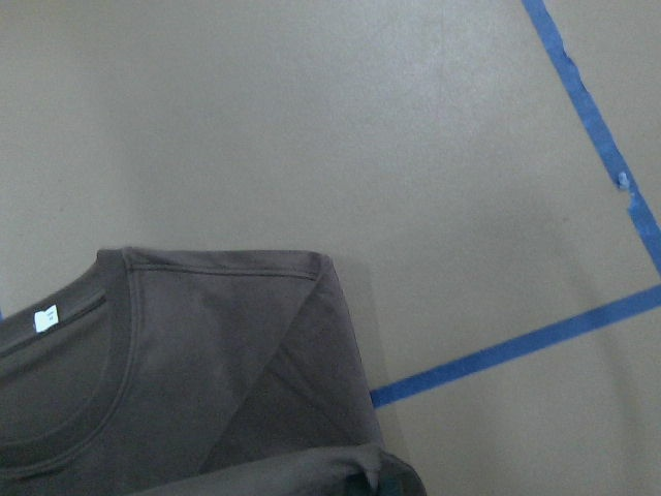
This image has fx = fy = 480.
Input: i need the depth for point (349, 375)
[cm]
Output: roughly 26.5 cm
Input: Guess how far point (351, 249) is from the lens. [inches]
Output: roughly 10.9 in
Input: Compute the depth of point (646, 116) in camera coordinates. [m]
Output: roughly 0.248 m
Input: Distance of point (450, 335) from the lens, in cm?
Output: roughly 25.9 cm
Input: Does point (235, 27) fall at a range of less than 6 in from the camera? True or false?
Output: false
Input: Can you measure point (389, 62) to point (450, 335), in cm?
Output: roughly 16.2 cm
